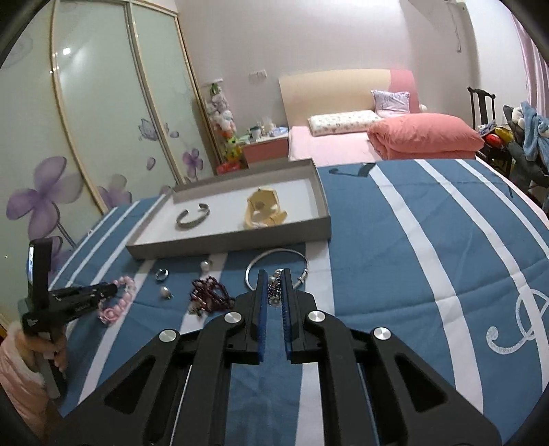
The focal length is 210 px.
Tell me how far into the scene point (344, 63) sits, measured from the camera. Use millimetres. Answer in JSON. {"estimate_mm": 1605}
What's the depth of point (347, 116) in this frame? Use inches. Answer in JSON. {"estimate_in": 66.5}
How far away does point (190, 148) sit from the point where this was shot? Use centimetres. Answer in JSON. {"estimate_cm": 180.1}
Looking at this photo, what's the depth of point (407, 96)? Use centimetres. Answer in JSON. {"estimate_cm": 156.9}
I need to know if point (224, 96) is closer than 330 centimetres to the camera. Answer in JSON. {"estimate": true}
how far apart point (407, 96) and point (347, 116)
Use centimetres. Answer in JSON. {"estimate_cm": 78.2}
